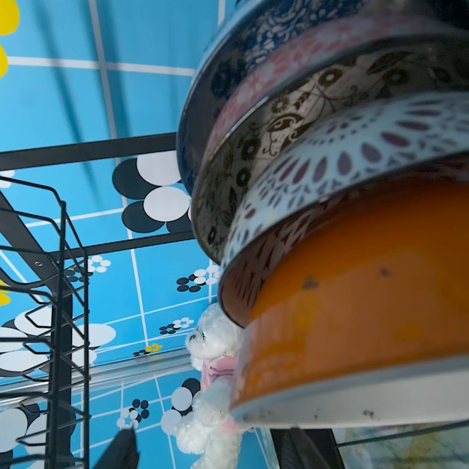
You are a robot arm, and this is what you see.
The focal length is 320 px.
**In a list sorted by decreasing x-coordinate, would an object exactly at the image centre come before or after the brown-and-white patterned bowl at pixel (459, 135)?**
after

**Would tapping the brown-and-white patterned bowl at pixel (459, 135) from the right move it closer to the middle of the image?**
yes

